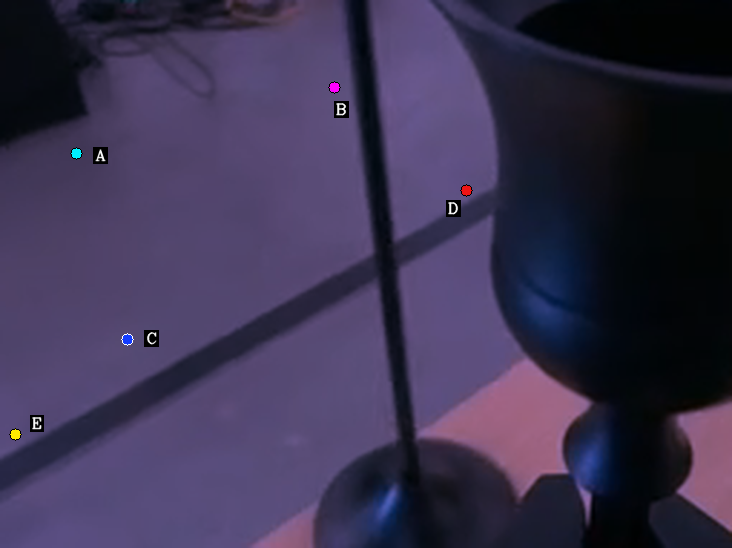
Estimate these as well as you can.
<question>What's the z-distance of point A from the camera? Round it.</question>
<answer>2.5 m.</answer>
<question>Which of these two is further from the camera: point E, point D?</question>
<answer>Point D.</answer>
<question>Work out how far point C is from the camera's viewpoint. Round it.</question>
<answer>1.9 m.</answer>
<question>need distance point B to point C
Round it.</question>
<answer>1.0 m.</answer>
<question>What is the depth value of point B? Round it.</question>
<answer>2.6 m.</answer>
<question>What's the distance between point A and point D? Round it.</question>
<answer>1.0 m.</answer>
